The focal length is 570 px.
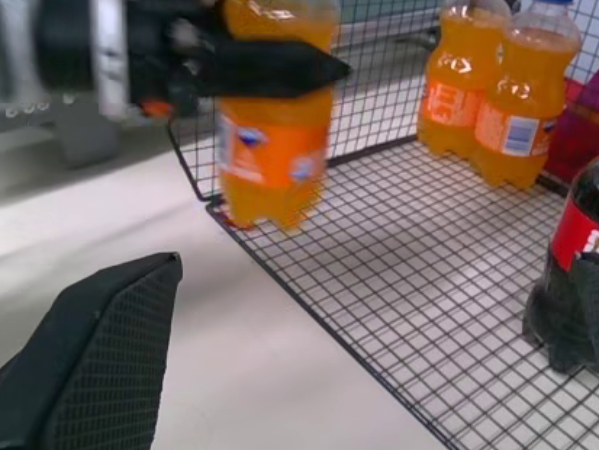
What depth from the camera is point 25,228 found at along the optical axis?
38.9 cm

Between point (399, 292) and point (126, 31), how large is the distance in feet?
0.70

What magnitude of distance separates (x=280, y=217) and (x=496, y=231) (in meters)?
0.18

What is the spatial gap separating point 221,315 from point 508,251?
0.675ft

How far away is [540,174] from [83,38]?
1.225 ft

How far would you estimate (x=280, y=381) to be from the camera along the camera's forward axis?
29.3 cm

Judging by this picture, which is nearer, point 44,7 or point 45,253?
point 44,7

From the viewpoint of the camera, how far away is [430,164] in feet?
1.59

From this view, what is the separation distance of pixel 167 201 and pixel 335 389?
0.20 metres

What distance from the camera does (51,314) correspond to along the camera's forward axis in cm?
7.5

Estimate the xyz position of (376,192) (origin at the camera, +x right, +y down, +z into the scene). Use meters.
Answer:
(0.061, -0.025, 0.448)

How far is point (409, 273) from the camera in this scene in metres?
0.37

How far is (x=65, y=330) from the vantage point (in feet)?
0.23

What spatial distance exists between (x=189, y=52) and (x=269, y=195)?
91mm

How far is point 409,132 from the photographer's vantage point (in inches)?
20.95

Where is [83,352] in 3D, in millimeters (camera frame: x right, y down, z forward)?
(-25, 15, 67)

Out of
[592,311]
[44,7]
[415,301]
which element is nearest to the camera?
[592,311]

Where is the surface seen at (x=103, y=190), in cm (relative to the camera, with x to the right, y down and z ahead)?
(-14.4, -2.5, 43.0)

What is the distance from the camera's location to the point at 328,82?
26.5cm

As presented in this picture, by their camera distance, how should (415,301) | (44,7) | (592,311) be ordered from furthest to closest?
1. (415,301)
2. (44,7)
3. (592,311)

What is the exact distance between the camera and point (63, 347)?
67mm

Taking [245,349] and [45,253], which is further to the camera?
[45,253]

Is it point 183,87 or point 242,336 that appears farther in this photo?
point 242,336
